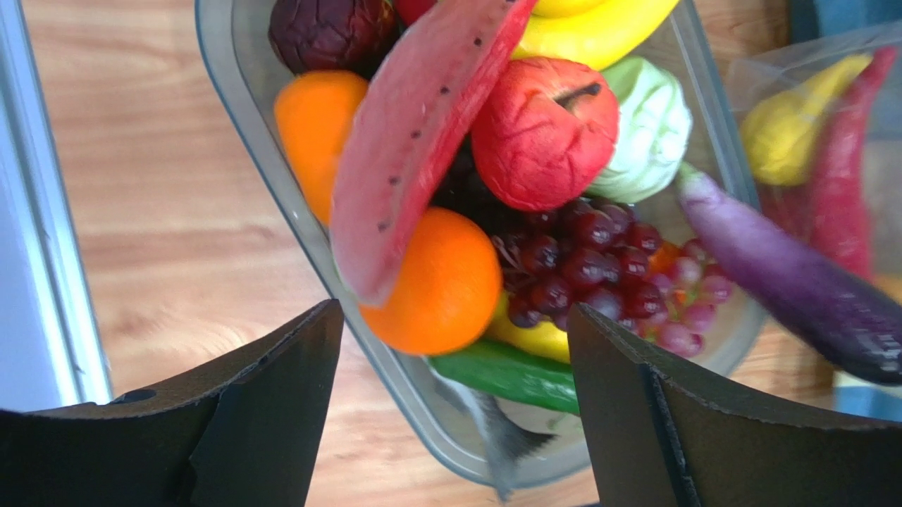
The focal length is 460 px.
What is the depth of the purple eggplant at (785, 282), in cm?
24.5
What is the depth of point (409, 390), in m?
0.26
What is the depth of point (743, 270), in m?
0.26
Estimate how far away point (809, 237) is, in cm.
28.7
